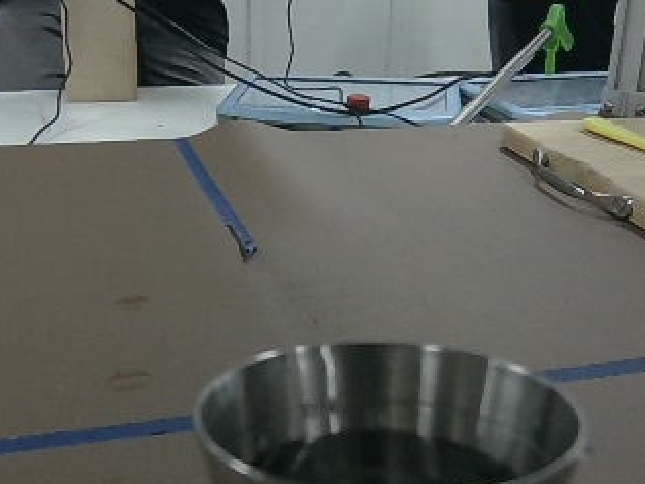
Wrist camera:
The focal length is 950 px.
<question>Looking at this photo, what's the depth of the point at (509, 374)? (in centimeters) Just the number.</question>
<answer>13.0</answer>
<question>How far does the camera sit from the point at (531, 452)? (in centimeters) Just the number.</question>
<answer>12.5</answer>
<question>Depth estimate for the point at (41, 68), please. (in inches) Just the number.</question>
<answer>56.9</answer>
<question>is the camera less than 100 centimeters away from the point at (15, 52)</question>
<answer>No</answer>
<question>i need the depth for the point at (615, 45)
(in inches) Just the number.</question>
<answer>31.1</answer>
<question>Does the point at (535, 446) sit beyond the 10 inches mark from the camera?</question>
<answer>No</answer>
